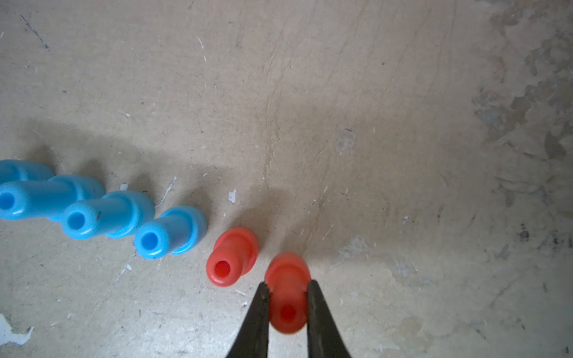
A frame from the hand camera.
The depth at the point at x=242, y=41 is 14.3 cm.
Along the camera's viewing axis, the point at x=143, y=111 is 13.7 cm out.
The real-world distance between the point at x=162, y=72 and the point at x=352, y=171 is approximately 14.6 cm.
From the viewpoint of this photo, the point at x=380, y=90 is 14.5 cm away.
The Euclidean distance from the point at x=380, y=90 to the point at x=255, y=190 measures 11.0 cm.
The estimated depth of the point at x=255, y=190 from the camera is 13.6 cm.
